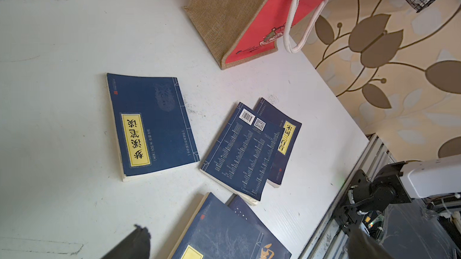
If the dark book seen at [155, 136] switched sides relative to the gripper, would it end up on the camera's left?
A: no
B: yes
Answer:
A
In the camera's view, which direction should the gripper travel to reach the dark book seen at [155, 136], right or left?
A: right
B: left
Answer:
B
